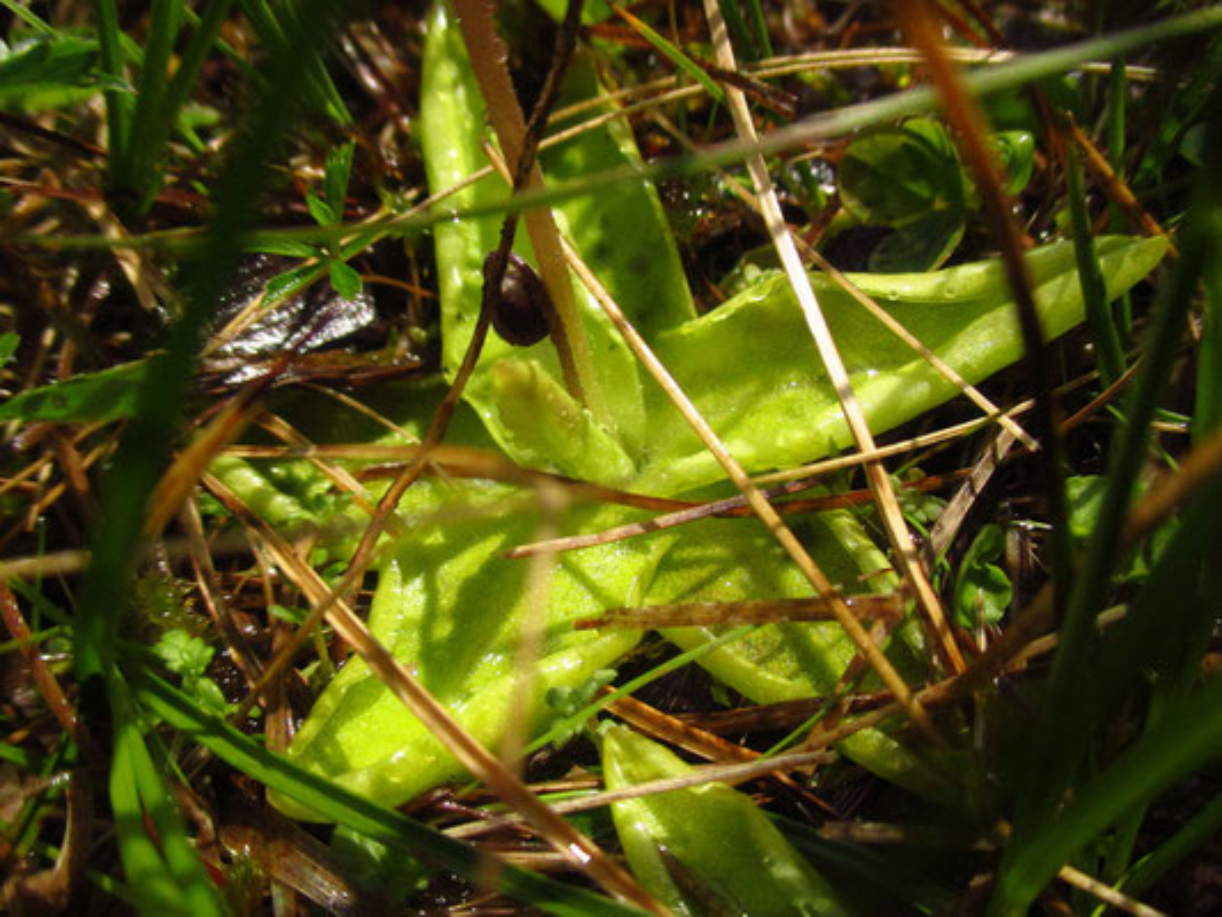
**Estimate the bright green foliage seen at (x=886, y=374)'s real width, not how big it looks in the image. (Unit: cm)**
1.1

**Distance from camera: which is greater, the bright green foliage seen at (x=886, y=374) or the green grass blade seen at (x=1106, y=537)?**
bright green foliage

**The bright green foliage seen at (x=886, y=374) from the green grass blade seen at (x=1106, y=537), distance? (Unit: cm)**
3.2

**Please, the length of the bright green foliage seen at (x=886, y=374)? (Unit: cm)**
3.9

